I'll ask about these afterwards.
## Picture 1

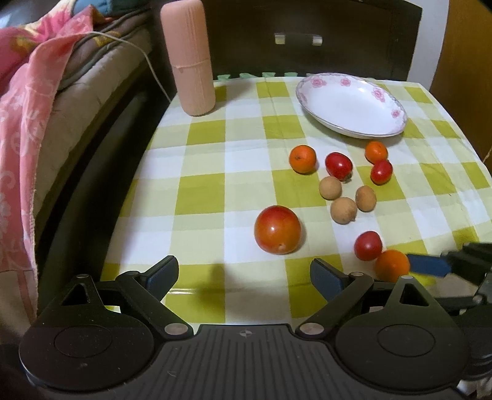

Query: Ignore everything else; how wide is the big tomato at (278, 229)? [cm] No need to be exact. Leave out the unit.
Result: 4
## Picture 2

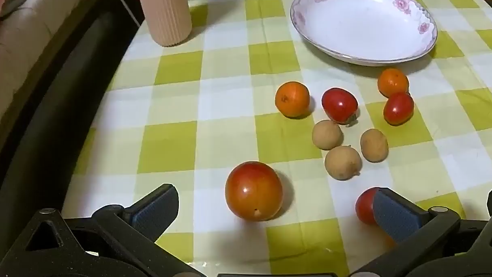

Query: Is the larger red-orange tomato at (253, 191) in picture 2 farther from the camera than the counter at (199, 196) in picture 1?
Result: No
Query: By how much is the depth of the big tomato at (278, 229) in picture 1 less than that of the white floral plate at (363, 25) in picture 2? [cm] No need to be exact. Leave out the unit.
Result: 19
